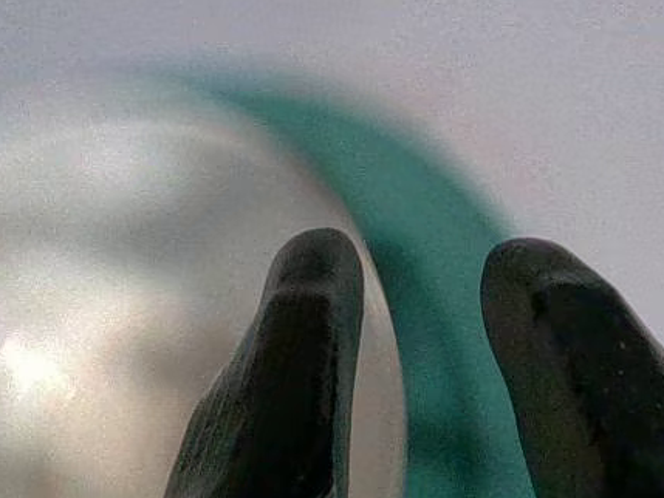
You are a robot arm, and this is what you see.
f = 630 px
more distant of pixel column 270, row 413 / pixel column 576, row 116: Pixel column 576, row 116.
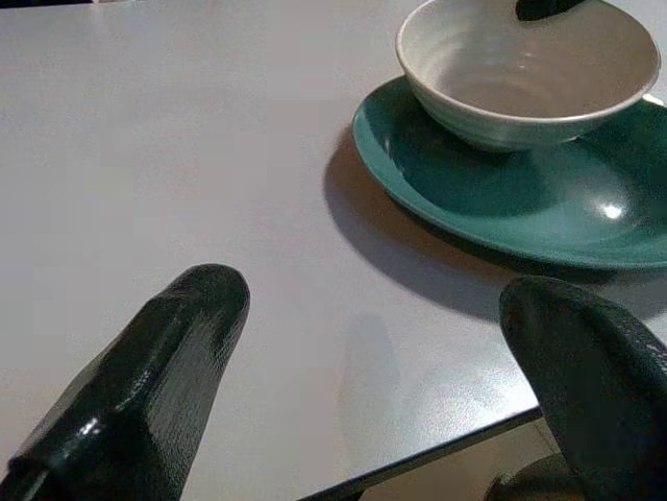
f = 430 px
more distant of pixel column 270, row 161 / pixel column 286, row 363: Pixel column 270, row 161.
